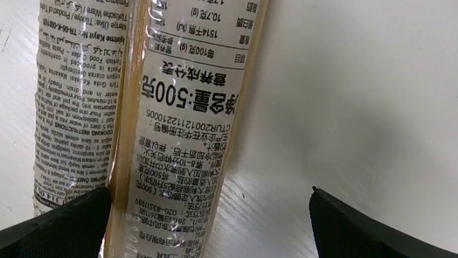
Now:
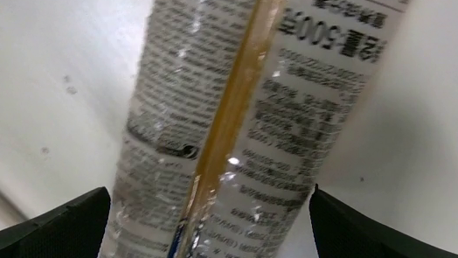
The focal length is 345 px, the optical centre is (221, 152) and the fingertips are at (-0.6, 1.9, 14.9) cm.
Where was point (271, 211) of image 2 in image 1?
[171, 252]
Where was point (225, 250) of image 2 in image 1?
out of view
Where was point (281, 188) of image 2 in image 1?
[174, 231]
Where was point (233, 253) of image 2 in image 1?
out of view
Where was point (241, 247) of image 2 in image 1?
out of view
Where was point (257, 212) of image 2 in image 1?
[158, 255]
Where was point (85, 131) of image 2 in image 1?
out of view
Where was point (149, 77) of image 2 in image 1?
[43, 148]
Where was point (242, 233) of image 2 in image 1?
out of view
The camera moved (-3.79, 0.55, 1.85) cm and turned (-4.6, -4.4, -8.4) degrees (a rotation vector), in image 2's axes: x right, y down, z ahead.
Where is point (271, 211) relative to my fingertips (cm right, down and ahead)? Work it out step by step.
Match in image 1: (171, 252)
Lens distortion: small
Corrected for the turn = (171, 252) rotated by (4.6, 4.4, 8.4) degrees = (187, 216)
Disparity in x = 187 - 271 = -84 px
Pixels from centre = 187 - 221 = -34 px
Depth = (focal length * move right - pixels from centre * move ahead) / disparity = (345 * (-3.79) - (-34) * 1.85) / (-84) = (-1307.55 - (-62.9)) / (-84) = -1244.65 / (-84) = 14.8 cm
Right of the camera = (x - centre x) * depth / focal length = (271 - 221) * 14.8 / 345 = 2.1 cm
Down from the camera = (y - centre y) * depth / focal length = (211 - 152) * 14.8 / 345 = 2.5 cm
From the fingertips = (right, down, depth) - fingertips = (2.1, 2.5, 14.8) - (-0.6, 1.9, 14.9) = (2.7, 0.6, -0.1) cm
If I closed now, would that point be between the fingertips? maybe
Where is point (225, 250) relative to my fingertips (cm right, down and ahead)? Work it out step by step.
Match in image 1: out of view, so can't triangulate
Depth ≈ 15.8 cm
Right of the camera = (x - centre x) * depth / focal length = (225 - 221) * 15.8 / 345 = 0.2 cm
Down from the camera = (y - centre y) * depth / focal length = (250 - 152) * 15.8 / 345 = 4.5 cm
From the fingertips = (right, down, depth) - fingertips = (0.2, 4.5, 15.8) - (-0.6, 1.9, 14.9) = (0.8, 2.6, 0.9) cm
If I closed now, would that point be between the fingertips? no
